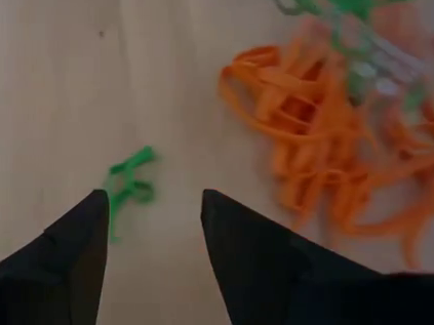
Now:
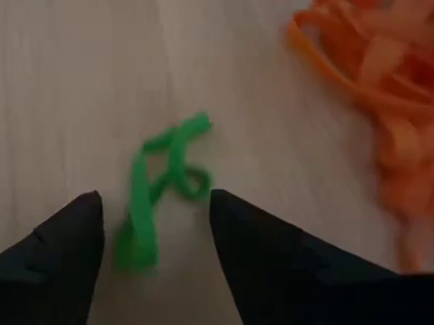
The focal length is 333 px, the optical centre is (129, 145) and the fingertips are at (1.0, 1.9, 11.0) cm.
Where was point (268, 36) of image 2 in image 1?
[206, 84]
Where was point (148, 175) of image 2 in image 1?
[114, 189]
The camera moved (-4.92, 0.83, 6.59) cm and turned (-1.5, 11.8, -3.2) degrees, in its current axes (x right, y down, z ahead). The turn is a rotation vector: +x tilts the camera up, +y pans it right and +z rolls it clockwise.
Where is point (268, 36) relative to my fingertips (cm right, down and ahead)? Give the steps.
Match in image 1: (206, 84)
Lens distortion: small
Without the rotation = (206, 84) rotated by (1.5, -11.8, 3.2) degrees = (140, 79)
Disparity in x = 140 - 268 = -128 px
Pixels from centre = 140 - 129 = 11 px
Depth = (focal length * move right - pixels from centre * move ahead) / disparity = (333 * (-4.92) - 11 * 6.59) / (-128) = (-1638.36 - 72.49) / (-128) = -1710.85 / (-128) = 13.4 cm
Right of the camera = (x - centre x) * depth / focal length = (268 - 129) * 13.4 / 333 = 5.6 cm
Down from the camera = (y - centre y) * depth / focal length = (36 - 145) * 13.4 / 333 = -4.4 cm
From the fingertips = (right, down, depth) - fingertips = (5.6, -4.4, 13.4) - (1.0, 1.9, 11.0) = (4.6, -6.3, 2.4) cm
Between the fingers? no
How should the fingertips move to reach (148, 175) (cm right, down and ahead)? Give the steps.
Match in image 1: (114, 189)
Lens distortion: small
Without the rotation = (114, 189) rotated by (1.5, -11.8, 3.2) degrees = (42, 179)
Disparity in x = 42 - 148 = -106 px
Pixels from centre = 42 - 129 = -87 px
Depth = (focal length * move right - pixels from centre * move ahead) / disparity = (333 * (-4.92) - (-87) * 6.59) / (-106) = (-1638.36 - (-573.33)) / (-106) = -1065.03 / (-106) = 10.0 cm
Right of the camera = (x - centre x) * depth / focal length = (148 - 129) * 10.0 / 333 = 0.6 cm
Down from the camera = (y - centre y) * depth / focal length = (175 - 145) * 10.0 / 333 = 0.9 cm
From the fingertips = (right, down, depth) - fingertips = (0.6, 0.9, 10.0) - (1.0, 1.9, 11.0) = (-0.4, -1.0, -1.0) cm
Between the fingers? maybe
